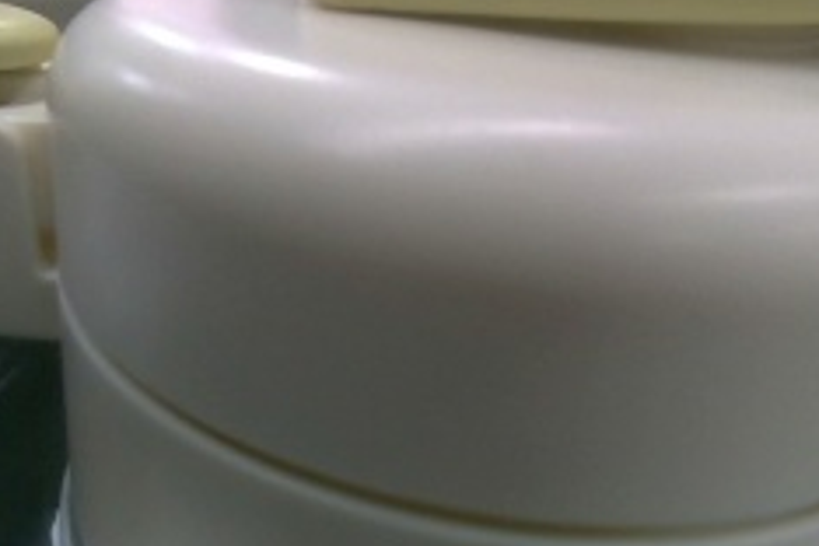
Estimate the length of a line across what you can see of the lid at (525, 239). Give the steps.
Actual size ≈ 3.5 cm
Edge pixels: (487, 517), (555, 28)
Size in the image = √((555 − 487)² + (517 − 28)²) = 494 px
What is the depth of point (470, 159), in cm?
4.4
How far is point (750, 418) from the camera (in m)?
0.05
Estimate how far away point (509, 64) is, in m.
0.05
